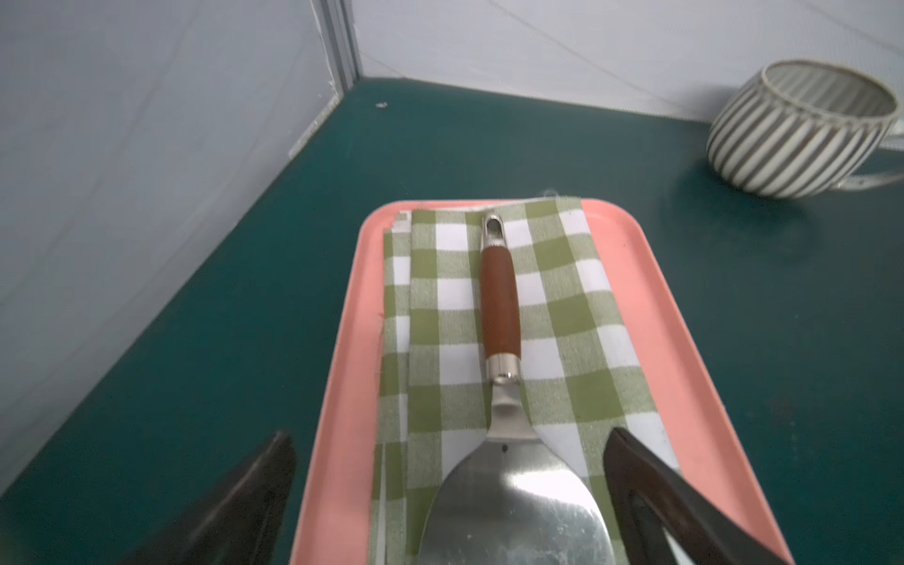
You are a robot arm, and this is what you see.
<question>Find the distance between the folded green-white checked cloth at pixel (563, 302) and the camera. Round it.</question>
<answer>21 centimeters</answer>
<question>The metal spatula at pixel (499, 302) closer than 20 centimeters to the fingertips?</question>
<answer>yep</answer>
<question>Looking at the image, does the folded green-white checked cloth at pixel (563, 302) sit to the right of the end effector?</question>
<answer>yep</answer>
